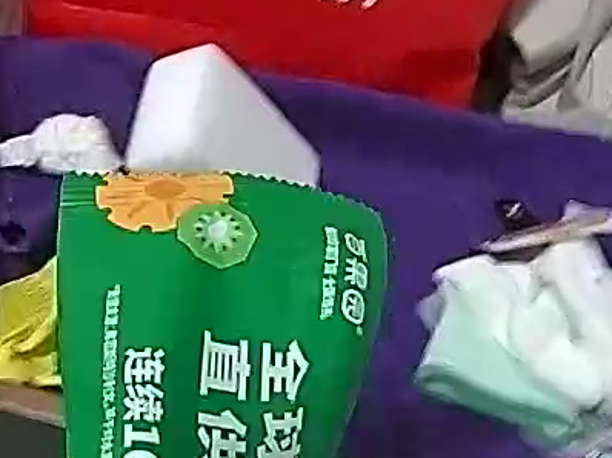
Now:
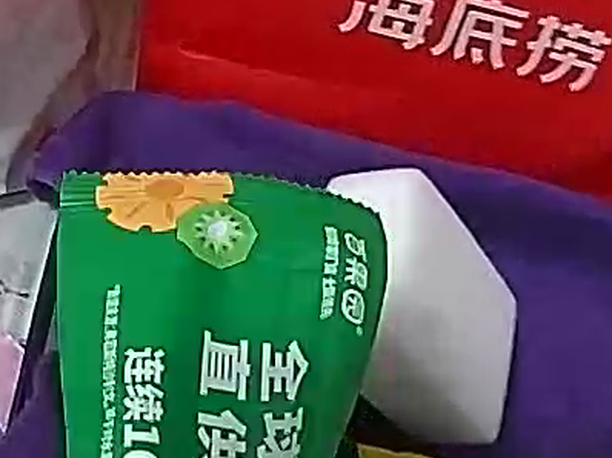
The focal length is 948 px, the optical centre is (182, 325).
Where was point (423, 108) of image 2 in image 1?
[252, 32]
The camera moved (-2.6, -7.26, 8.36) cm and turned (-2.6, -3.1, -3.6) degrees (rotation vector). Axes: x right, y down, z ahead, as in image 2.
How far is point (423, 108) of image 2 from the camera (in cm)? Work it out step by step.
Match in image 1: (252, 32)
Lens distortion: too large to triangulate
Estimated depth ≈ 33.2 cm
